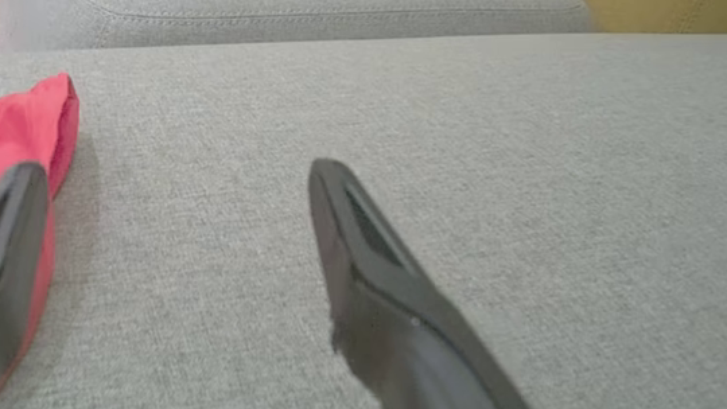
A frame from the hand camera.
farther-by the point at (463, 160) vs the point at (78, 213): 3.2 inches
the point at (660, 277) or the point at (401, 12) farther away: The point at (401, 12)
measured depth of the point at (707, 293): 10.1 inches
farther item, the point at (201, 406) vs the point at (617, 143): The point at (617, 143)
